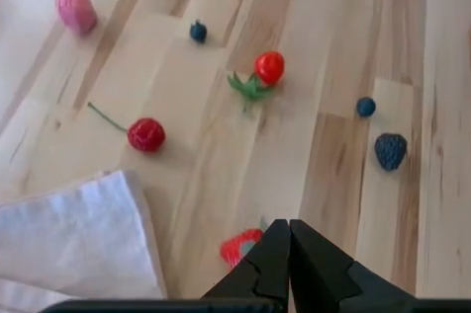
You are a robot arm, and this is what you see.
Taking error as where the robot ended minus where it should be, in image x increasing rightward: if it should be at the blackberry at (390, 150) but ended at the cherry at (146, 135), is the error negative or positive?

negative

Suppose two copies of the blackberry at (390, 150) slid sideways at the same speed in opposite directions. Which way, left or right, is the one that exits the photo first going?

right

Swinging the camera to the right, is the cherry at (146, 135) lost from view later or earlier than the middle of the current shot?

earlier

